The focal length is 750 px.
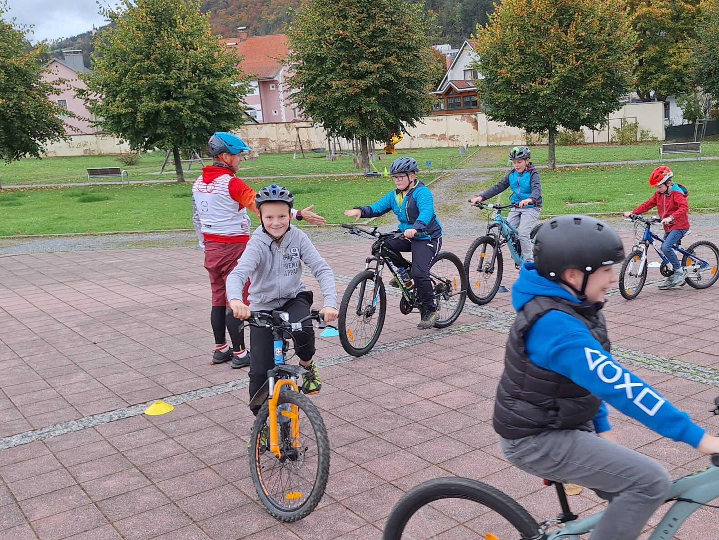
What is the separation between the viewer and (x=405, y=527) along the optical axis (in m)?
2.92

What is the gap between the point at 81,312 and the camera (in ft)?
33.6

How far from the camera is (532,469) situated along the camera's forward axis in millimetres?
2605

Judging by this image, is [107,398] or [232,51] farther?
[232,51]

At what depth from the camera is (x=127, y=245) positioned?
16824mm

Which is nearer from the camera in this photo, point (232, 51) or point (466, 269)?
point (466, 269)

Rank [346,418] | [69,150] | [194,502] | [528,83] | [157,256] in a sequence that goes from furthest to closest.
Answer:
1. [69,150]
2. [528,83]
3. [157,256]
4. [346,418]
5. [194,502]

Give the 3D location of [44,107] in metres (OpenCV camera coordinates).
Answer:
(-12.75, -6.66, 32.44)

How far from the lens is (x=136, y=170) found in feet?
152

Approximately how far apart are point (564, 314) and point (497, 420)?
0.50m

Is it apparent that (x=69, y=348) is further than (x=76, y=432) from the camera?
Yes

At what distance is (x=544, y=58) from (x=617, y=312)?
75.6 ft

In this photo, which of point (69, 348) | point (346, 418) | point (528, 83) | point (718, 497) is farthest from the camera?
point (528, 83)

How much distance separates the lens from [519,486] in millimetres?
4242

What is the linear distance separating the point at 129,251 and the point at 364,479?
40.5 ft

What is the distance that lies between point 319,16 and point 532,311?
3029 centimetres

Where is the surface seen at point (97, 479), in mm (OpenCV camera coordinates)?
(-1650, 1334, 5011)

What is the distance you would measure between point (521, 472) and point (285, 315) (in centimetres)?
173

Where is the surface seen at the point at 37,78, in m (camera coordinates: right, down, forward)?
(-13.25, -7.94, 32.95)

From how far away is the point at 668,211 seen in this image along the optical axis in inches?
341

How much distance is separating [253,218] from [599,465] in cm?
1885

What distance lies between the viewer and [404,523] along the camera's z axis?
2.91 m

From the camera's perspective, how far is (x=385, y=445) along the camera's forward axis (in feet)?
16.6
